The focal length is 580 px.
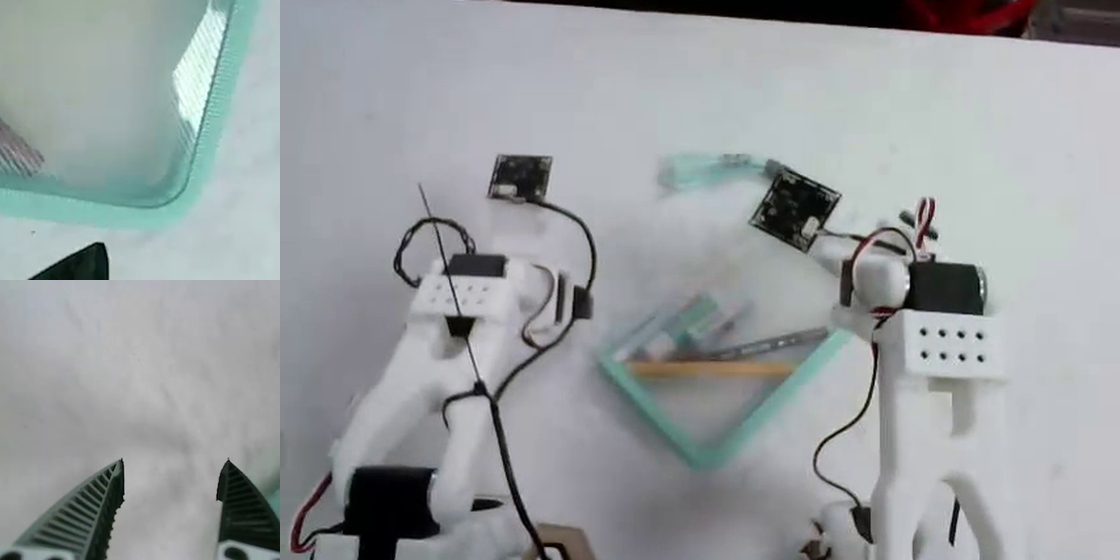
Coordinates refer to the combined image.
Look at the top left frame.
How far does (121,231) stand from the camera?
0.230m

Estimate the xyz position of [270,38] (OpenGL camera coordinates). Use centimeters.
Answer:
(5.2, 4.0, -23.5)

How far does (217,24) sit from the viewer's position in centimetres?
22.6

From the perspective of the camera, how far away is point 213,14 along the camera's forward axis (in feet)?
0.738

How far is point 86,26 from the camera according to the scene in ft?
0.688

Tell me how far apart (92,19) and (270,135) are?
0.292 ft

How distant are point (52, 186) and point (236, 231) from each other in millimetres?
83

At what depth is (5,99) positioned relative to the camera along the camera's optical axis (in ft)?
0.674

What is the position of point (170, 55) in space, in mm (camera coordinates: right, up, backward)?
(12, 32, -223)

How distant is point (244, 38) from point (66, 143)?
0.080 metres

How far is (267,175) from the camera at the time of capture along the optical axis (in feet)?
0.813

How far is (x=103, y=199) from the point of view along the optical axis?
224 mm

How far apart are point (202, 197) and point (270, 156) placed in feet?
0.113

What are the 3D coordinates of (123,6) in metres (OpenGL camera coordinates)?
(-0.006, 0.048, -0.213)

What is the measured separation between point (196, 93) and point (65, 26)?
57 millimetres

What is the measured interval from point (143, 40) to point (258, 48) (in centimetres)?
4.9

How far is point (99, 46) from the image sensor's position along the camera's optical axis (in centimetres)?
21.3

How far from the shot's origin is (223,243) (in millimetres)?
246
